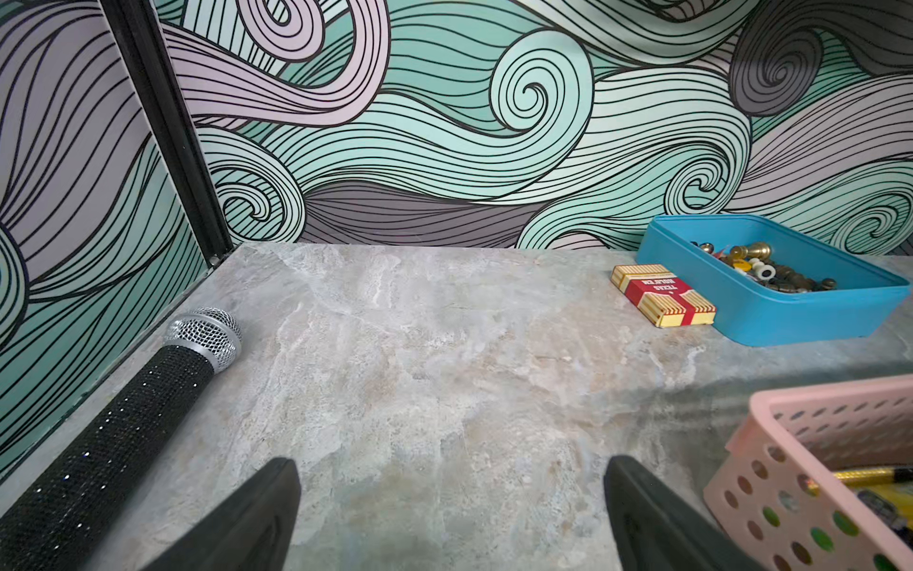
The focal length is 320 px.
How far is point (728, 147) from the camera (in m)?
0.470
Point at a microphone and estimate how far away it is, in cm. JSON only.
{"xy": [71, 502], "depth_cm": 15.7}
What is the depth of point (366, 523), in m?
0.187
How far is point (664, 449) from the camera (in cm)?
23.3
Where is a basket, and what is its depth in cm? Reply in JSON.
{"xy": [797, 520], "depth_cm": 15.2}
